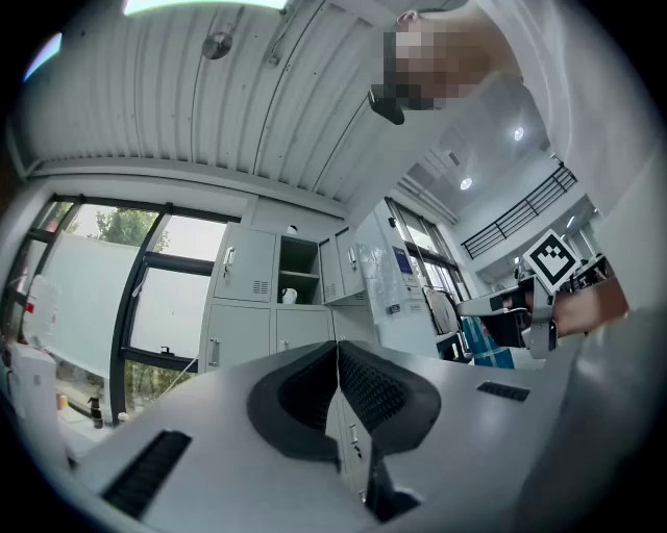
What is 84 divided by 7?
84 divided by 7 is 12.
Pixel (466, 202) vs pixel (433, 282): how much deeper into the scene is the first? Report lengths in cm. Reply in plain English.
In this image, pixel (466, 202) is behind pixel (433, 282) by roughly 143 centimeters.
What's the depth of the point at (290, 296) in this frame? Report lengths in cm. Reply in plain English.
The distance between the lens and the point at (290, 296) is 79 centimeters.
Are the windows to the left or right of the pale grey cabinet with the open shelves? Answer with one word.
Left
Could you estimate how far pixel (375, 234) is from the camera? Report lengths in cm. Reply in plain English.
The camera is separated from pixel (375, 234) by 237 centimeters.
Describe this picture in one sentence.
A fisheye view from a gripper shows its dark textured fingers in front of pale grey cabinets and large windows, with a person at the upper right and a black-and-white square marker on the right.
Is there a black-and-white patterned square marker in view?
Yes, there is a black-and-white square marker on the right side.
